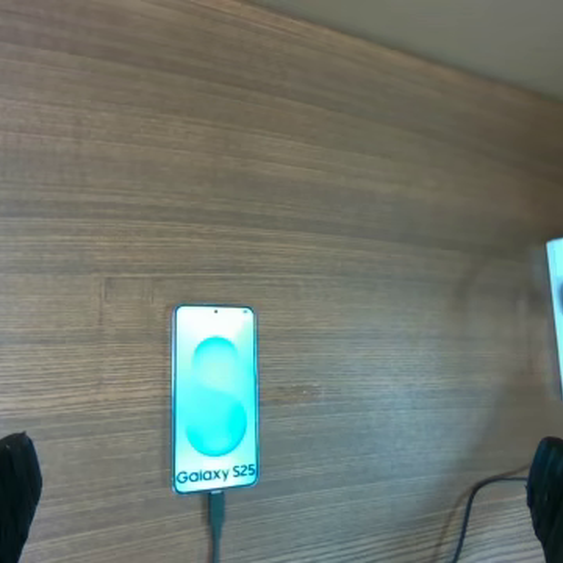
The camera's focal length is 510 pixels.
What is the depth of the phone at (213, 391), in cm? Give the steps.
Actual size ≈ 14.4 cm
Edges: (212, 305), (216, 487)
Apparent size = √((216 - 212)² + (487 - 305)²) = 182 px
Distance from the camera = focal length × actual size / apparent size = 510 × 14.4 / 182 = 40.4 cm
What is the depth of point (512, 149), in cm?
64.2
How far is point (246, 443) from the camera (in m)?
0.411
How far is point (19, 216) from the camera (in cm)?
37.0
